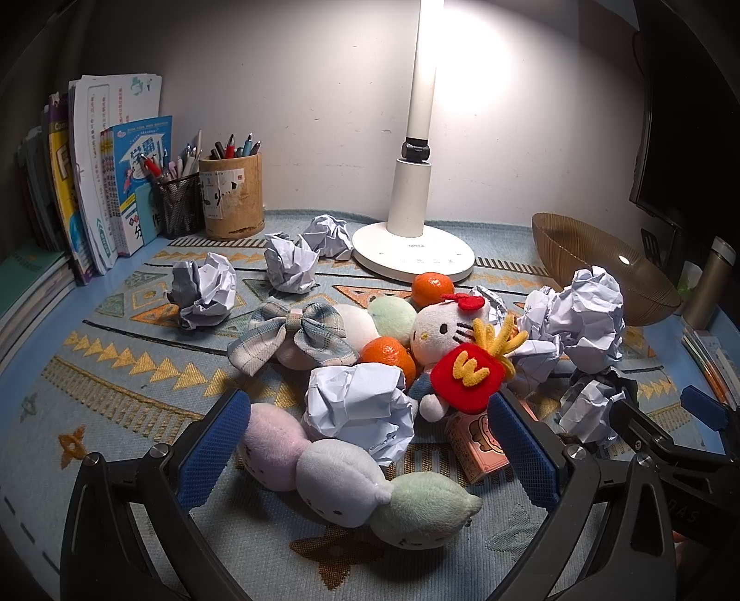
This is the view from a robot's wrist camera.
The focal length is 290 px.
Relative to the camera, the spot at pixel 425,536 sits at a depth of 8.2 centimeters.
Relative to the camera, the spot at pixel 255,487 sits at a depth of 12.4 centimeters.
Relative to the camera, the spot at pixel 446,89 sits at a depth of 31.0 centimeters.
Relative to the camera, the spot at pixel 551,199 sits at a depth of 38.7 centimeters.
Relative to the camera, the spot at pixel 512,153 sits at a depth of 35.4 centimeters.
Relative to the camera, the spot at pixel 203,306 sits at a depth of 19.9 centimeters.
